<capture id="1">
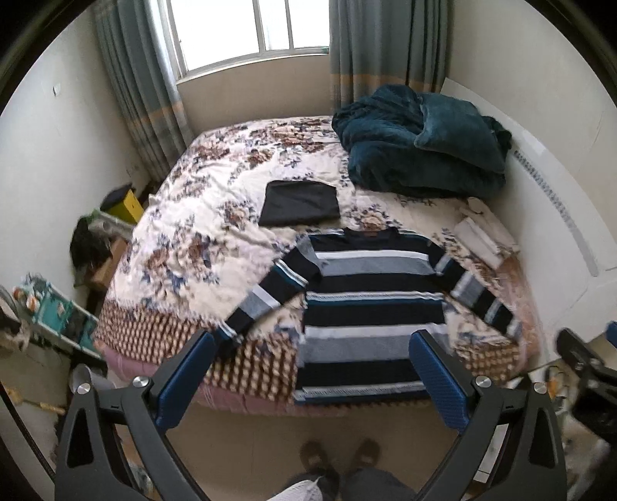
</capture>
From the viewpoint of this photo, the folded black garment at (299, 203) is 56.6 cm away.
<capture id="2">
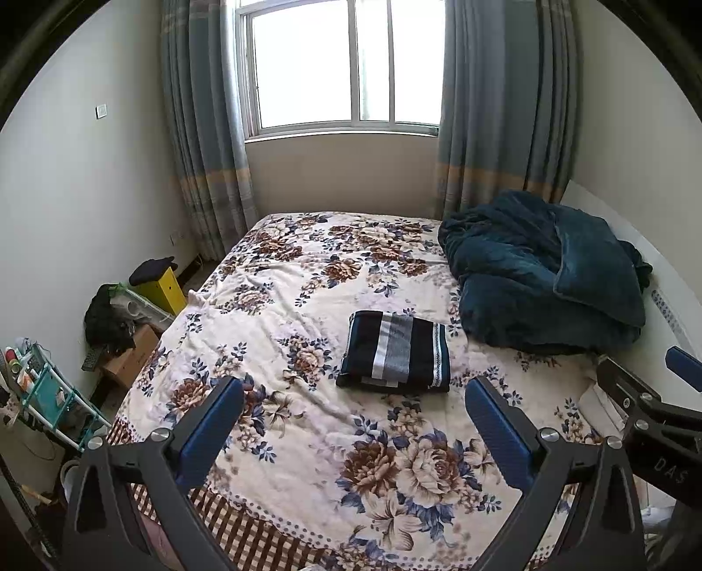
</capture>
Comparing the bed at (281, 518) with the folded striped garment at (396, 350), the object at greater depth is the folded striped garment.
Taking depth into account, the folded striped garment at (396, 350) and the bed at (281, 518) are 69.2 cm apart.
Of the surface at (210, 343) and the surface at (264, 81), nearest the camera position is the surface at (210, 343).
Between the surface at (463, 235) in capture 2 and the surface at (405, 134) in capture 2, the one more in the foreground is the surface at (463, 235) in capture 2.
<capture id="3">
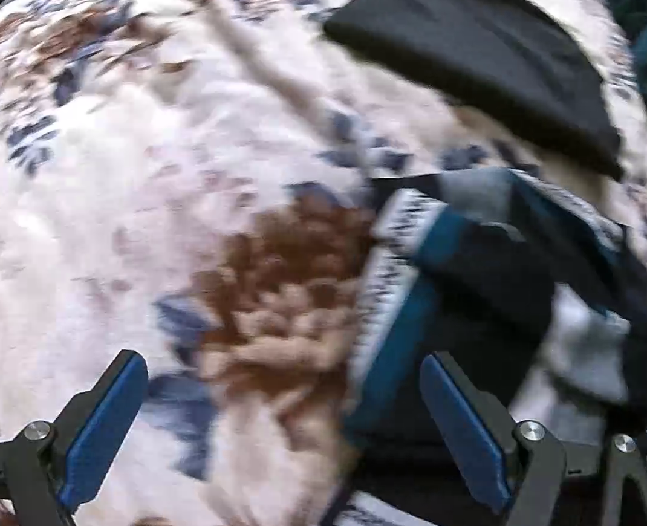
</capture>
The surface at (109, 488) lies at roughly 15.6 cm from the camera.
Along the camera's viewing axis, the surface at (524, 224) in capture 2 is 106.1 cm out.
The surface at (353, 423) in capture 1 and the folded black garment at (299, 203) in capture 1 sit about 88.7 cm from each other.
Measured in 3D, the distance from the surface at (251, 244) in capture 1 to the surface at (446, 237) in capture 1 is 47.9 cm.
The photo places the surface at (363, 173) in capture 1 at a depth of 54.4 cm.
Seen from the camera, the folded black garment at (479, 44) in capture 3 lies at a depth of 29.4 cm.
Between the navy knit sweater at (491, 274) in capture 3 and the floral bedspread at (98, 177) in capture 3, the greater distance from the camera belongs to the floral bedspread.
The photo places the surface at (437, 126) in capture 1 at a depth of 42.6 cm.
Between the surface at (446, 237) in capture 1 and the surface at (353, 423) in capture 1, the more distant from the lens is the surface at (353, 423) in capture 1.
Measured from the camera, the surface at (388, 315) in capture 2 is 109.4 cm away.
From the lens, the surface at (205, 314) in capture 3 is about 20.4 cm away.
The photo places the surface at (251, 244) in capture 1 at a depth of 52.1 cm.
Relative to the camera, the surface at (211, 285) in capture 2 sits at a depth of 140.9 cm.
